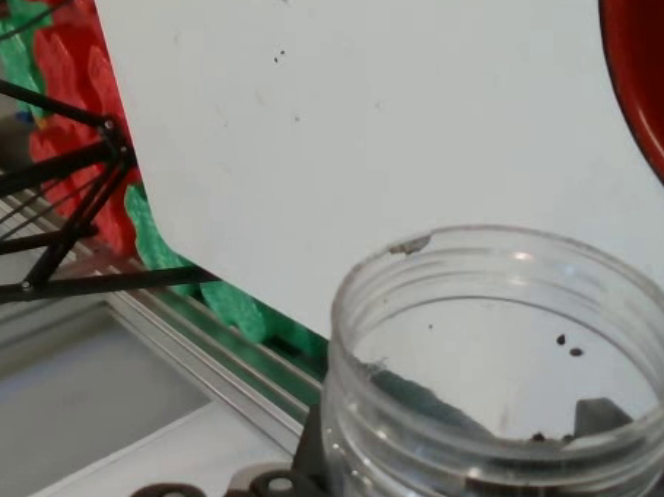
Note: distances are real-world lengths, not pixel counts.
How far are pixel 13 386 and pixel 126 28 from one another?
1.633 ft

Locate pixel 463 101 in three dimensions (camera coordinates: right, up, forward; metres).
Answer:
(0.059, 0.067, 0.408)

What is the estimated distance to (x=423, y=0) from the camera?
0.404m

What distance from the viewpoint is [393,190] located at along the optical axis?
0.476m

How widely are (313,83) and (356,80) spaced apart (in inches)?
1.61

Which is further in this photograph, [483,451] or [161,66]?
[161,66]

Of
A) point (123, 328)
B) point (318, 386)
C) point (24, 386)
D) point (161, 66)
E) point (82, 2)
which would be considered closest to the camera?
point (161, 66)

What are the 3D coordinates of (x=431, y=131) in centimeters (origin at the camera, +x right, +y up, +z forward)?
(4.8, 5.7, 43.4)

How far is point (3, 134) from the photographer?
5.664 ft

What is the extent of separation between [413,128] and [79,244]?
802mm

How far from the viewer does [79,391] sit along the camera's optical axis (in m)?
0.967

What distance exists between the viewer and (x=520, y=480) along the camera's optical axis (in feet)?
0.418

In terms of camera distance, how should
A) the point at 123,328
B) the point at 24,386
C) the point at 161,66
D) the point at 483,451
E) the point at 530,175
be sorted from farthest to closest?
the point at 123,328 → the point at 24,386 → the point at 161,66 → the point at 530,175 → the point at 483,451

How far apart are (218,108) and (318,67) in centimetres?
13.4

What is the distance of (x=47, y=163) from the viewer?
85.7 centimetres

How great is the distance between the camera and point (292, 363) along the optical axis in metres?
0.813

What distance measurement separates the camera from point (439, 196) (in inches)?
17.57

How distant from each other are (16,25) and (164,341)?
44.8cm

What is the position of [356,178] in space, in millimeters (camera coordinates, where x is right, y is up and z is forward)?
(14, 40, 501)

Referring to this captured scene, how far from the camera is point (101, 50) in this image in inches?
34.82

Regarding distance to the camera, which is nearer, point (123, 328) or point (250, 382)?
point (250, 382)

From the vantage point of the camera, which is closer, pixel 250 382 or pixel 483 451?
pixel 483 451

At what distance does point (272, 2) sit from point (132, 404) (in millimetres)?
557
